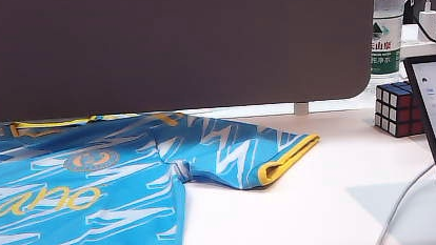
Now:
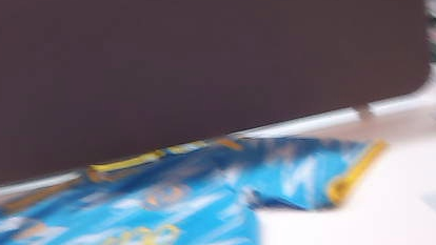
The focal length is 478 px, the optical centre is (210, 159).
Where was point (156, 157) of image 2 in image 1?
[85, 121]
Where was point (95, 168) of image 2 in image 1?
[20, 124]
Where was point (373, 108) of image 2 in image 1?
[308, 106]
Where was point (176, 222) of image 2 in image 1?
[99, 185]
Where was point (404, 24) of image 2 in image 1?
[351, 27]
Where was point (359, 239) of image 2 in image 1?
[282, 218]
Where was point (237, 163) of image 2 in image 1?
[170, 137]
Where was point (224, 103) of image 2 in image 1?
[166, 75]
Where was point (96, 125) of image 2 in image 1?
[26, 77]
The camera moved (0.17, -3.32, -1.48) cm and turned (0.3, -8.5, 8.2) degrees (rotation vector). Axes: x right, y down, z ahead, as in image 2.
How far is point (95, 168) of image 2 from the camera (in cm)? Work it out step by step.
Same point in image 1: (20, 124)
Lens distortion: small
With the camera's turn undone = (20, 124) rotated by (-0.3, 8.5, -8.2) degrees = (95, 149)
Parallax in y = 149 − 168 = -19 px
Pixels from centre = 149 − 159 = -10 px
Depth = (focal length × move down − pixels from centre × move ahead) ÷ parallax = (478 × (-3.32) − (-10) × (-1.48)) ÷ (-19) = (-1586.96 − 14.8) ÷ (-19) = -1601.76 ÷ (-19) = 84.3 cm
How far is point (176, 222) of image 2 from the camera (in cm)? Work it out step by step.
Same point in image 1: (99, 185)
Lens distortion: small
With the camera's turn undone = (99, 185) rotated by (-0.3, 8.5, -8.2) degrees = (176, 197)
Parallax in y = 197 − 222 = -25 px
Pixels from centre = 197 − 159 = 38 px
Depth = (focal length × move down − pixels from centre × move ahead) ÷ parallax = (478 × (-3.32) − 38 × (-1.48)) ÷ (-25) = (-1586.96 − (-56.24)) ÷ (-25) = -1530.72 ÷ (-25) = 61.2 cm
